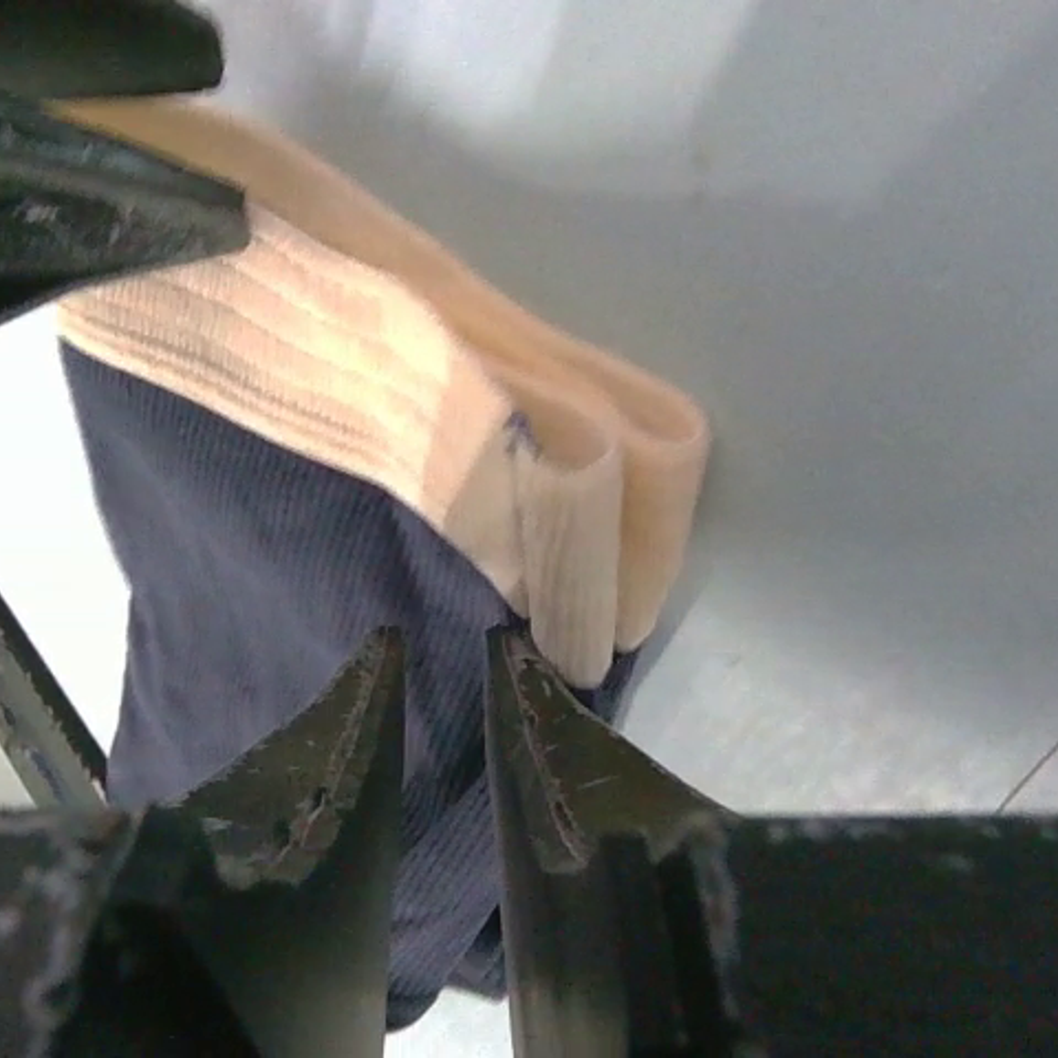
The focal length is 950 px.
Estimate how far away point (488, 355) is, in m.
0.14
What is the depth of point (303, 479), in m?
0.17
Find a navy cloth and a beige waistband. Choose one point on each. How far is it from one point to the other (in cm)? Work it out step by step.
Navy cloth: pixel (281, 560), depth ~ 17.7 cm
Beige waistband: pixel (333, 336), depth ~ 15.0 cm
Difference across the image ~ 3.9 cm
Depth difference = 17.7 - 15.0 = 2.7 cm
Distance = sqrt(difference across the image**2 + depth difference**2) = sqrt(3.9**2 + 2.7**2) = 4.7 cm
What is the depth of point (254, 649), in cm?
21.4
